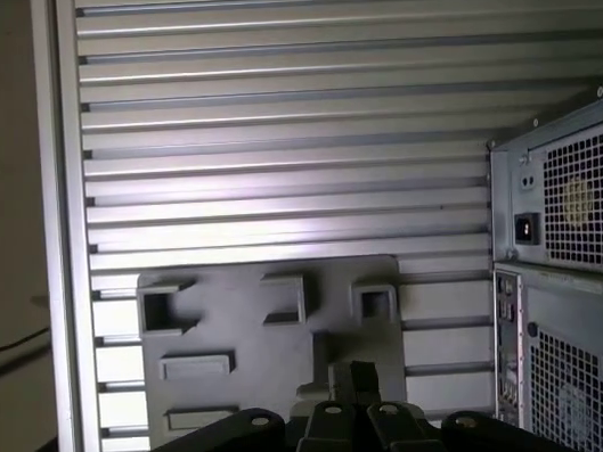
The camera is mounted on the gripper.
Q: Is the spot at pixel (578, 274) more remote from the camera than the spot at pixel (589, 15)?
a: No
b: Yes
A: a
Q: Camera-wise, the spot at pixel (332, 416) or the spot at pixel (497, 131), which is closer?
a: the spot at pixel (332, 416)
b: the spot at pixel (497, 131)
A: a
Q: What's the depth of the spot at pixel (97, 220) in this frame?
a: 15.2 inches
b: 10.4 inches
A: a
Q: For the log: distance between the spot at pixel (108, 281) and the spot at pixel (332, 416)?
a: 12.7 inches
b: 6.7 inches
A: a
Q: Find the distance between the spot at pixel (160, 425) and the camera.
a: 14.7 inches
b: 8.1 inches
c: 4.5 inches
d: 26.6 inches
A: a
Q: Calculate the distance from the spot at pixel (97, 220) to the spot at pixel (578, 274).
a: 14.2 inches
b: 44.9 inches
c: 25.3 inches
d: 79.8 inches
A: a
Q: Checking: how far is the spot at pixel (108, 281) from my camera right now?
a: 15.2 inches
b: 22.2 inches
c: 10.4 inches
A: a
